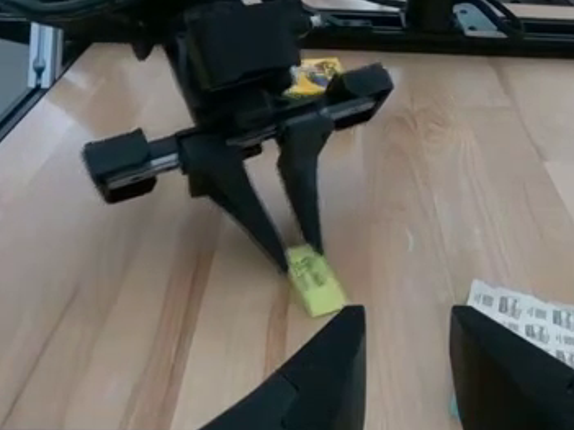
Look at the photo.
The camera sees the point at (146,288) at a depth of 30.7 cm.
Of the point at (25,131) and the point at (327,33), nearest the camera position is the point at (25,131).
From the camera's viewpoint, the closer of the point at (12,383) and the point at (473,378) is the point at (473,378).
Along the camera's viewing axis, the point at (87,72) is 53.2 cm out.
